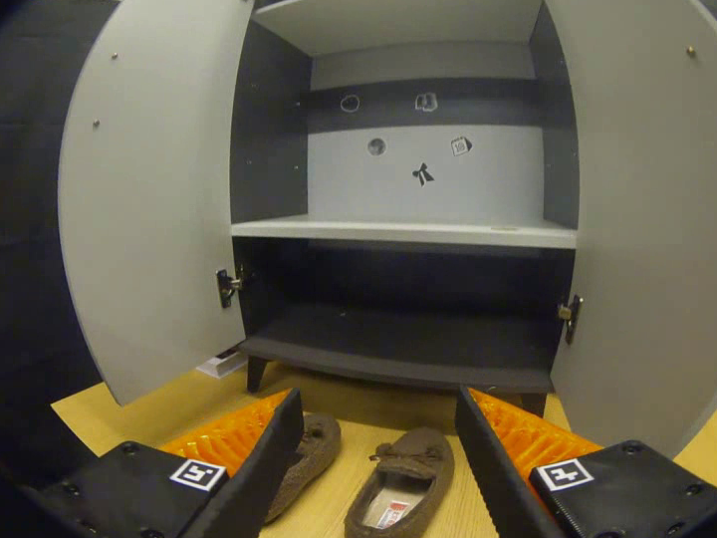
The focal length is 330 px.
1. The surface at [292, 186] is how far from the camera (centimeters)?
62 centimeters.
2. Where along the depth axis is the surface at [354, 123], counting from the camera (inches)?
24 inches.
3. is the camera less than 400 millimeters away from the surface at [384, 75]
No.
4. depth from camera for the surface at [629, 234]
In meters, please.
0.18 meters.
